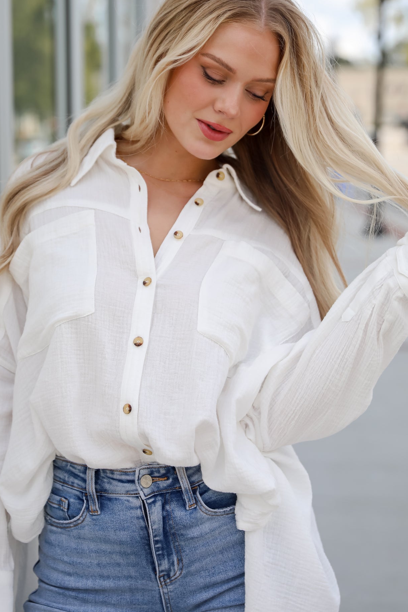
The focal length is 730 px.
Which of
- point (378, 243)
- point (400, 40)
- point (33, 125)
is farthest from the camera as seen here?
point (400, 40)

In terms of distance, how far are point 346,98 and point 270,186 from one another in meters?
0.25

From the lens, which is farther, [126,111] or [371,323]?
[126,111]

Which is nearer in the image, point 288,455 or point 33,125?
point 288,455

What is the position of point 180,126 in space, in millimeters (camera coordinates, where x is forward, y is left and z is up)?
(1501, 49, 373)

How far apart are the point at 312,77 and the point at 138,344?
642mm

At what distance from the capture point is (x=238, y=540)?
4.80 feet

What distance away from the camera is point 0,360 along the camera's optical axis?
58.1 inches

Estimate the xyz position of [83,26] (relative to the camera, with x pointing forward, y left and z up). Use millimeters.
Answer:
(4519, 756, 1762)

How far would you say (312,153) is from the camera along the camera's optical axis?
1.49m

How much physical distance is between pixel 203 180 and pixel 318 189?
26cm

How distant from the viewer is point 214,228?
4.99ft

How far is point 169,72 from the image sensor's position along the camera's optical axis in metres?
1.50

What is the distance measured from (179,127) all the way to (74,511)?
80 centimetres

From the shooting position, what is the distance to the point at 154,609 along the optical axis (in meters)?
1.43

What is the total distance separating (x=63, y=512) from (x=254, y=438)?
0.40 metres

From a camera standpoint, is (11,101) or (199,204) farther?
(11,101)

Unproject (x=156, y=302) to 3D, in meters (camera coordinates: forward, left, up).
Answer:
(1.39, 0.09, 0.01)

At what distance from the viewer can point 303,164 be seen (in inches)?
58.5

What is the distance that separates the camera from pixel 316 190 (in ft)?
5.25

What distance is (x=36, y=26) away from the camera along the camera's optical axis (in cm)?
325

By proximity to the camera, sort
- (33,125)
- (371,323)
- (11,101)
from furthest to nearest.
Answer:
(33,125) → (11,101) → (371,323)

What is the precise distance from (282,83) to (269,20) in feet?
0.40
